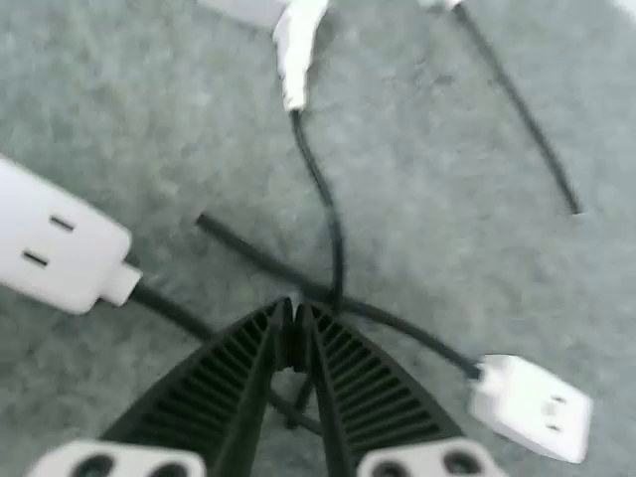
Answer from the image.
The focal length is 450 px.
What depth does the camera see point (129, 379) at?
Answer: I'd say 14.3 cm.
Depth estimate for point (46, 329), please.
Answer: I'd estimate 13.6 cm.
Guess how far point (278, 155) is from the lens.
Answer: Estimated at 18.2 cm.
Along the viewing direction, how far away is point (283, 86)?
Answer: 18.9 cm from the camera.
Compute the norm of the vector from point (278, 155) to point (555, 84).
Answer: Roughly 19.6 cm in a straight line.
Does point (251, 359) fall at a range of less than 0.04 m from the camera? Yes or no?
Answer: no
